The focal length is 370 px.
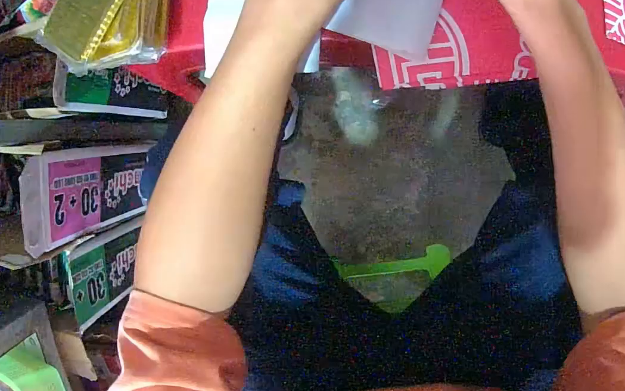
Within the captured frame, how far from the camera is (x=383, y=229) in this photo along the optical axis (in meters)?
0.745

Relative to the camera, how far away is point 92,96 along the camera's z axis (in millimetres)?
386

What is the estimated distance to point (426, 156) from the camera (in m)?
0.724

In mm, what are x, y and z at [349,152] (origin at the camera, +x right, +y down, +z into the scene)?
(75, -88, 747)

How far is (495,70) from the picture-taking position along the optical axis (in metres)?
0.246

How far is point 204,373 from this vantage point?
19.1cm

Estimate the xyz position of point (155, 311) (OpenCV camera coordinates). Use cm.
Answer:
(-10.1, 7.2, 20.9)

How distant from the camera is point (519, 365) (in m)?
0.293

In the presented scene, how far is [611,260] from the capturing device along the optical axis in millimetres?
187

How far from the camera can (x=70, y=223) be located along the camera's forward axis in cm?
37.5

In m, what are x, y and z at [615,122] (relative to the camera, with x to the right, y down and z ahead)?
(0.189, -0.048, 0.170)

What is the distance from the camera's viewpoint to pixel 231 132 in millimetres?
203
